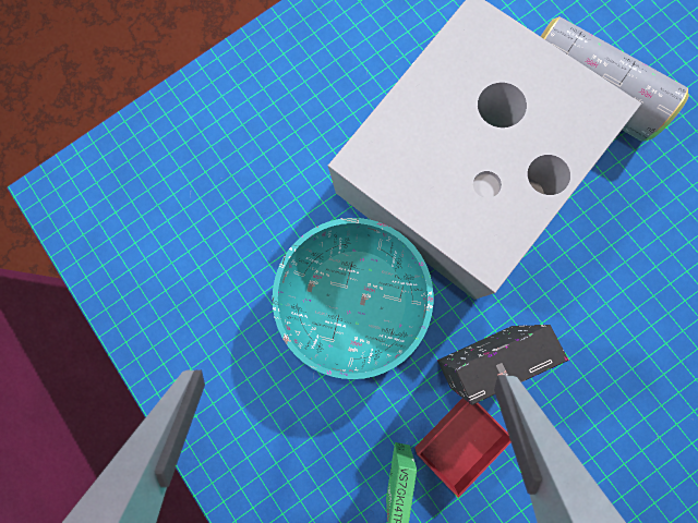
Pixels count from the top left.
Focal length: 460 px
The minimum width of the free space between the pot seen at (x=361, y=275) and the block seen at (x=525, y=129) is 0.4 centimetres.
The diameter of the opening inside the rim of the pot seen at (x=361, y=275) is 12.3 centimetres.
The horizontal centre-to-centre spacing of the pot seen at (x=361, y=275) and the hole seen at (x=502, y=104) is 19.6 centimetres.
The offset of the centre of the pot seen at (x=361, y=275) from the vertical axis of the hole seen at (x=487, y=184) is 13.8 centimetres.
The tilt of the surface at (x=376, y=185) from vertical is 90 degrees.
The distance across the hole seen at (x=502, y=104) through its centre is 3.9 centimetres.
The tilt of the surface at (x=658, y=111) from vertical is 54 degrees.
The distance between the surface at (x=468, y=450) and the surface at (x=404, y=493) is 9.6 centimetres.
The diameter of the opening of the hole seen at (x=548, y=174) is 3.3 centimetres.
